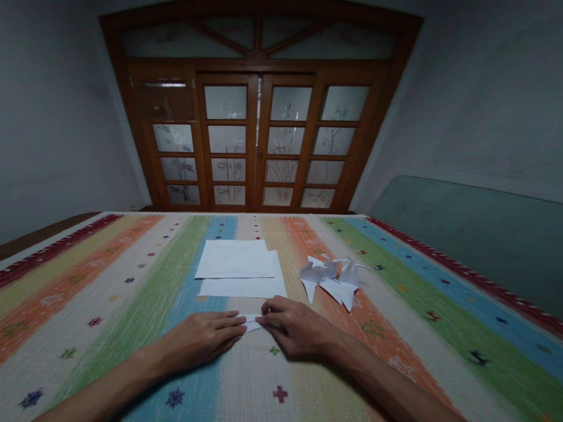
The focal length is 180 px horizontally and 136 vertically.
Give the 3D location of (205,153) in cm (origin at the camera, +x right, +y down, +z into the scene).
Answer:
(-86.5, -87.4, 196.6)

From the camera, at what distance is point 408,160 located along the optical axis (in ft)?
6.157

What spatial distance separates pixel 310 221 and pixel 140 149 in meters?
2.232

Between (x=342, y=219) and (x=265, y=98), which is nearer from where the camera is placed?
(x=342, y=219)

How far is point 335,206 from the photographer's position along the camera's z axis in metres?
2.866

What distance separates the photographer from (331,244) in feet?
2.339

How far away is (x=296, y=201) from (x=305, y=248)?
1903 mm

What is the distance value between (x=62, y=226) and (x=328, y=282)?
1.094 metres

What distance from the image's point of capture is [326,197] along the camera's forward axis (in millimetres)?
2657

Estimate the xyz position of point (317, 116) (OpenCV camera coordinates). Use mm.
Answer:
(346, -1250, 1925)

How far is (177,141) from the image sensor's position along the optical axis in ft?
6.039

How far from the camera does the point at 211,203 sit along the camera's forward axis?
7.940 feet

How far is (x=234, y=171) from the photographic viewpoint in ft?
7.067

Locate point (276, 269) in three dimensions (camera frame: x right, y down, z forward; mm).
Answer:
(-15, 220, 519)

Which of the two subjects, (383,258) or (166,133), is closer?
(383,258)

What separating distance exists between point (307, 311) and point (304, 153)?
2141mm

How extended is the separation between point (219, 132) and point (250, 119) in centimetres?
36.5

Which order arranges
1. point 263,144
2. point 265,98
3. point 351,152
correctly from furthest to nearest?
point 351,152, point 263,144, point 265,98

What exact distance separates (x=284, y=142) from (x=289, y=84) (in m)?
0.627

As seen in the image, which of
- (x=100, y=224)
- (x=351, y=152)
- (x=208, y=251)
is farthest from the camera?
(x=351, y=152)

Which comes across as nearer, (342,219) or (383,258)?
(383,258)

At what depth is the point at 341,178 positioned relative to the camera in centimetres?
252.6

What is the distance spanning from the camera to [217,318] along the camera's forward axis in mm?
310
